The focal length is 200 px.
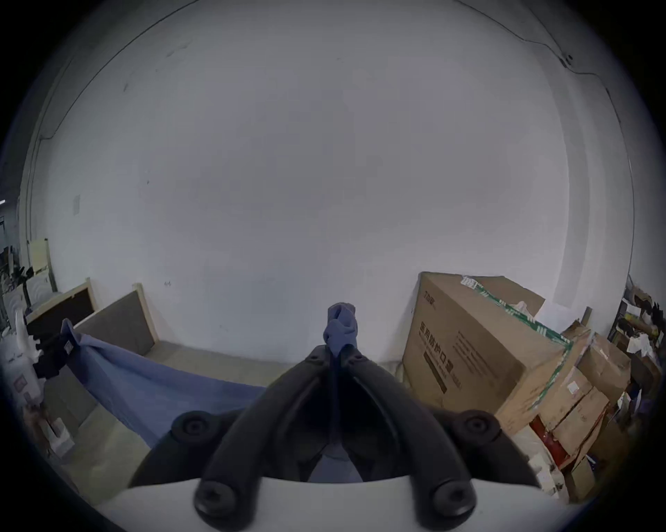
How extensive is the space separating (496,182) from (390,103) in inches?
24.31

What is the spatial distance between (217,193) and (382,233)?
2.308 feet

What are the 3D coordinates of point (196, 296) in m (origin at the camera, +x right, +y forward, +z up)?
(-0.687, 0.830, -0.152)

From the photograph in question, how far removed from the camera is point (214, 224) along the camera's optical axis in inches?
29.00

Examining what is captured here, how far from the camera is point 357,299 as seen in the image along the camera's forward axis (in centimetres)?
84.4

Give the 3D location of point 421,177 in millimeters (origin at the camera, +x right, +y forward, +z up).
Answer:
(358, 692, 358)

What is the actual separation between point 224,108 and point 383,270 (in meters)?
1.004

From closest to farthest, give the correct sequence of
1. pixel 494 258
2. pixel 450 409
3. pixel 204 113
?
pixel 450 409 < pixel 204 113 < pixel 494 258

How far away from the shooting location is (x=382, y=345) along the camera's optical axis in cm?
92.2

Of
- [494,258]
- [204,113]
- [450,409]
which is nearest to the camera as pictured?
[450,409]

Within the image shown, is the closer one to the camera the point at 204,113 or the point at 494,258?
the point at 204,113

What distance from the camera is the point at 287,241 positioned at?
76.5cm

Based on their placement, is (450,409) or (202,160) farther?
(202,160)

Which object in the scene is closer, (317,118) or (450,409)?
(450,409)

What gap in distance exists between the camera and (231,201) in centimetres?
71.2

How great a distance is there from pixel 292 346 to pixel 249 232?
575 mm

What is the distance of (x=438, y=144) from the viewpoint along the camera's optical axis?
0.643 meters

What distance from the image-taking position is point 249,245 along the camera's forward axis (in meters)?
0.765

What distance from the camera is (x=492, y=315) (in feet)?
1.471

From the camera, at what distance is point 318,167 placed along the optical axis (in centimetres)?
68.3

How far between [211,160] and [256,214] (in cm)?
33.2

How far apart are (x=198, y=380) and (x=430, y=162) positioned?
1.398 meters

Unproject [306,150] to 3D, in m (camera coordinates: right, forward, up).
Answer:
(-0.099, 0.661, 0.442)
